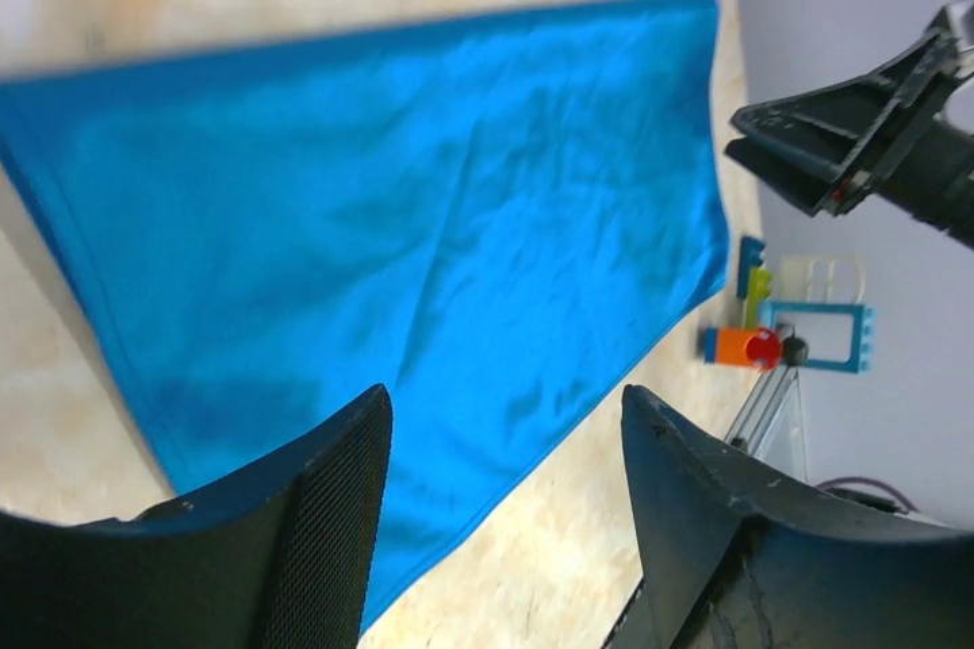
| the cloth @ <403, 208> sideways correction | 4.7 cm left |
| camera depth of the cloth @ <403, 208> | 26.5 cm |
